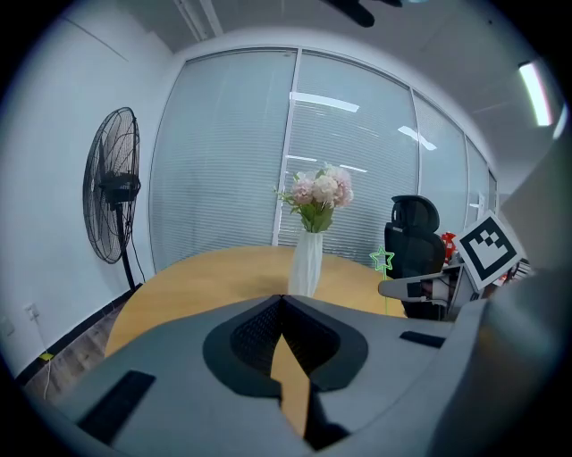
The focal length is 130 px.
What's the depth of the point at (351, 286) in this frame? [millimeters] Say it as you would aloud.
four hundred seventy-two millimetres
What's the depth of the point at (316, 266) in this frame? [millimeters] Say it as you would aloud.
two hundred ninety-five millimetres
What's the depth of the point at (349, 252) in this frame? [millimeters] Say it as you would aloud.
nine hundred eighteen millimetres
What's the depth of the point at (357, 170) in this frame? [millimeters] Say it as you would aloud.
eight hundred twenty-six millimetres
